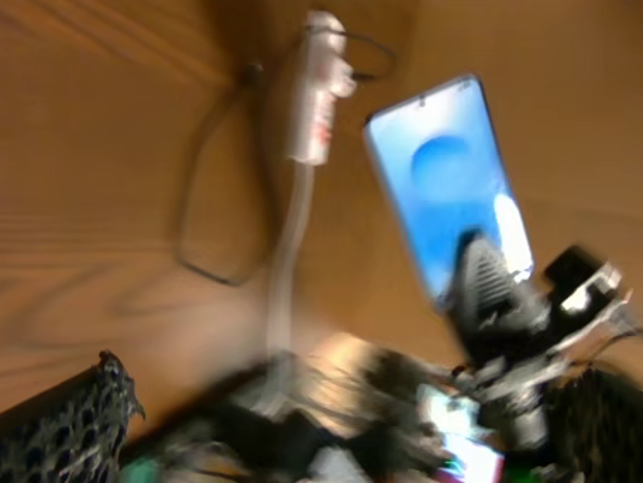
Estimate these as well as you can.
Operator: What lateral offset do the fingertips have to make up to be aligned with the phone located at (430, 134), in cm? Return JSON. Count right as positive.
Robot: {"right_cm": 4.8}
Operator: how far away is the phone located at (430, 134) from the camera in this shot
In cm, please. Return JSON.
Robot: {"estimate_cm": 28.9}
